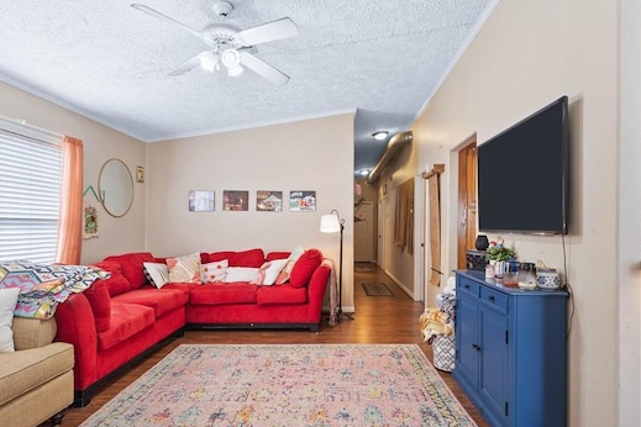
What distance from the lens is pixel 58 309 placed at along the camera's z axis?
86.5 inches

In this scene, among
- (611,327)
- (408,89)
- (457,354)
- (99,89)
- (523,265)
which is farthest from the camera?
(408,89)

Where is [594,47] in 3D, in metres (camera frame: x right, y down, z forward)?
(1.33, -0.80, 1.79)

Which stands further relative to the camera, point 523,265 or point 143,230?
point 143,230

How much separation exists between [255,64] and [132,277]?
2.89 m

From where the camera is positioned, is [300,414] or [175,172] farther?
[175,172]

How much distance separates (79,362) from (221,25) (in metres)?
2.46

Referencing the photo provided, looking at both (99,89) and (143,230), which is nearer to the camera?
(99,89)

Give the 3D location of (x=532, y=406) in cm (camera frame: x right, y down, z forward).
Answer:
(114, 105, 190)

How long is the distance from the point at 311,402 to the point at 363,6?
2.86 metres

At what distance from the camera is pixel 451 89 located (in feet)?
12.9

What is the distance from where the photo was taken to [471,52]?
131 inches

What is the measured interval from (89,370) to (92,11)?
2442mm

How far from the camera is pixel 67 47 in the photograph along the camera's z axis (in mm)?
2641

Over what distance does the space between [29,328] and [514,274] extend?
3004 mm

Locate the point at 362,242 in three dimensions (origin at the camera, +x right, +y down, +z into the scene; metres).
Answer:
(1.40, 1.00, 11.85)

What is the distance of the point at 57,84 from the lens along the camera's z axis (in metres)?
3.21

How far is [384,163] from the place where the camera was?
8819mm

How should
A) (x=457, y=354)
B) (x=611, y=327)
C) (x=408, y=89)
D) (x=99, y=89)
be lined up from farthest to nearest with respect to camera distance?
(x=408, y=89) > (x=99, y=89) > (x=457, y=354) > (x=611, y=327)

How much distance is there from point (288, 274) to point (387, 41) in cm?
275

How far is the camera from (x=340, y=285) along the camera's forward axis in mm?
4779

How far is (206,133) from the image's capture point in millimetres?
5176

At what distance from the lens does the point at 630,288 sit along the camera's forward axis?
5.30 feet
